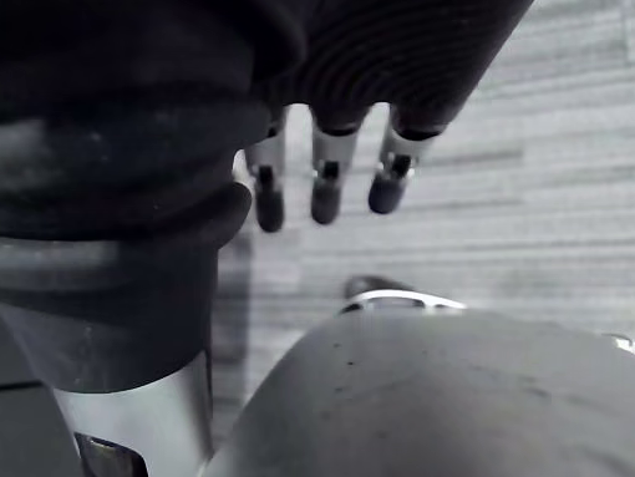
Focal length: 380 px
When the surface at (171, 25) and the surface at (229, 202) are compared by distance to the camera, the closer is the surface at (171, 25).
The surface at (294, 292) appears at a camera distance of 61 centimetres.
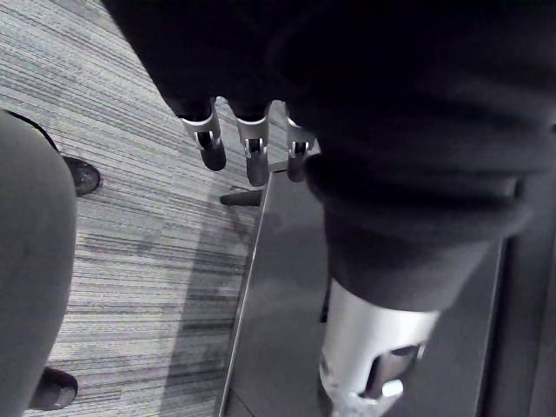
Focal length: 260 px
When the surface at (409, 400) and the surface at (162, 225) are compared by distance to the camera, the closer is the surface at (409, 400).
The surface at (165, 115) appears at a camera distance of 59 centimetres.
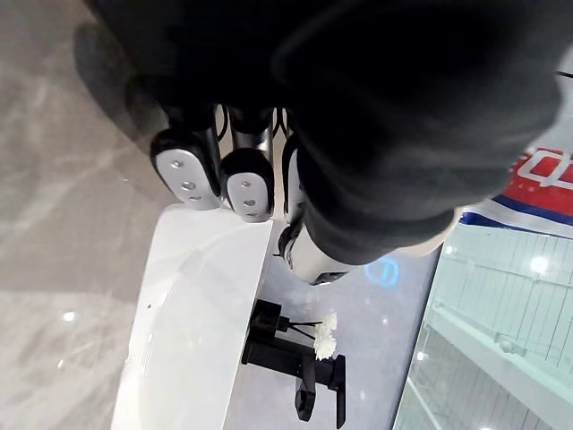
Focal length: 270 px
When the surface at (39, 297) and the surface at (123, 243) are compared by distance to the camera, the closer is the surface at (39, 297).
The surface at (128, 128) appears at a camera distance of 9 centimetres.
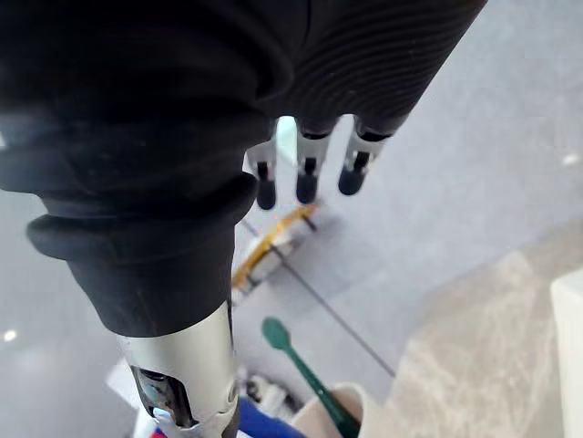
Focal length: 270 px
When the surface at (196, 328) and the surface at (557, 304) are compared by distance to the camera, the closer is the surface at (196, 328).
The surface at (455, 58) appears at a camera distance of 35 centimetres.
